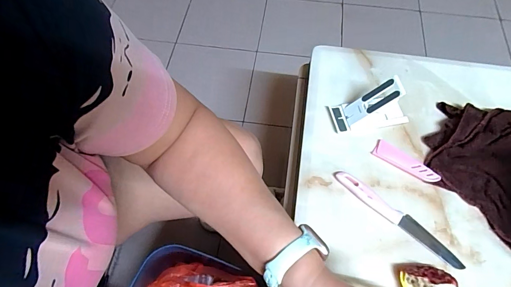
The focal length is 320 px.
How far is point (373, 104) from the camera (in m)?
0.464
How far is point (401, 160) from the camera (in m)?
0.479
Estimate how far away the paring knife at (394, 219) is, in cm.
44.4
